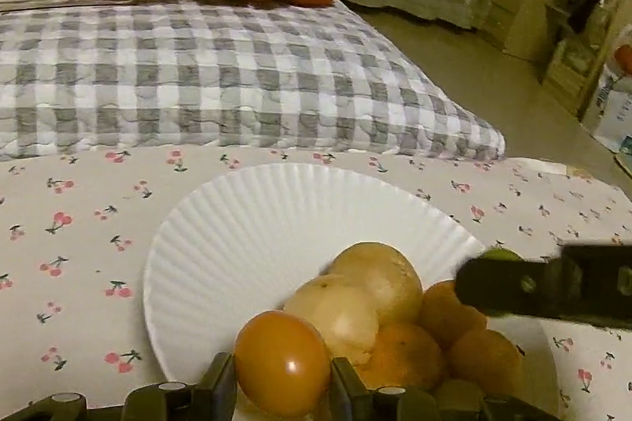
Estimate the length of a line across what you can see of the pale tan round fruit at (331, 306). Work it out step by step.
True span ≈ 3.7 cm
Endpoints: (306, 283), (373, 345)
Apparent span = √((373 − 306)² + (345 − 283)²) = 91 px
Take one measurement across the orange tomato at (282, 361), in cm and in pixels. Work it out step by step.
True span ≈ 3.0 cm
Endpoints: (266, 411), (297, 317)
Apparent span = √((297 − 266)² + (411 − 317)²) = 99 px
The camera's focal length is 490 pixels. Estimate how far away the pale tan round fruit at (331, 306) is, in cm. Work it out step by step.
Distance from the camera = focal length × true span ÷ apparent span = 490 × 3.7 ÷ 91 = 19.9 cm
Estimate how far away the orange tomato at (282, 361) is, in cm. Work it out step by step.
Distance from the camera = focal length × true span ÷ apparent span = 490 × 3.0 ÷ 99 = 14.8 cm
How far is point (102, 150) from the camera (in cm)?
31.6
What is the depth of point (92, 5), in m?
0.377
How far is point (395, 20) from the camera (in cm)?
192.9
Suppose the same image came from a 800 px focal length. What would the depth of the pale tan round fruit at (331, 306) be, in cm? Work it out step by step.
Distance from the camera = focal length × true span ÷ apparent span = 800 × 3.7 ÷ 91 = 32.5 cm
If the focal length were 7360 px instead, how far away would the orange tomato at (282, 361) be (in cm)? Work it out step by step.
Distance from the camera = focal length × true span ÷ apparent span = 7360 × 3.0 ÷ 99 = 223.0 cm
